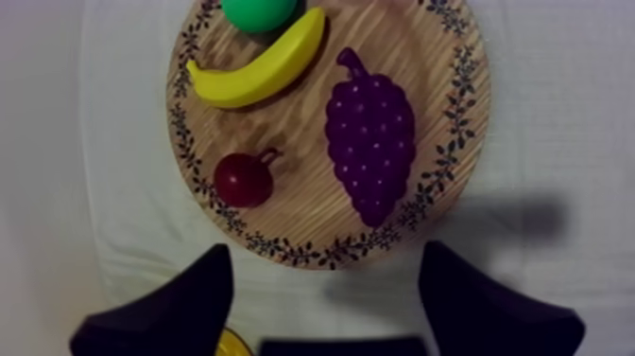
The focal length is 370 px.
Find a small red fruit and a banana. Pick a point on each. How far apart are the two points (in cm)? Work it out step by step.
Small red fruit: pixel (243, 179), depth: about 32.1 cm
Banana: pixel (232, 89), depth: about 31.5 cm
Offset across the image: about 8.1 cm
Depth offset = 32.1 - 31.5 = 0.6 cm
Total distance = sqrt(offset across the image^2 + depth offset^2) = sqrt(8.1^2 + 0.6^2) = 8.1 cm
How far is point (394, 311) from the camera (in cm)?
32.6
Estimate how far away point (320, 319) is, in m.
0.358
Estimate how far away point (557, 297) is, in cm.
26.2
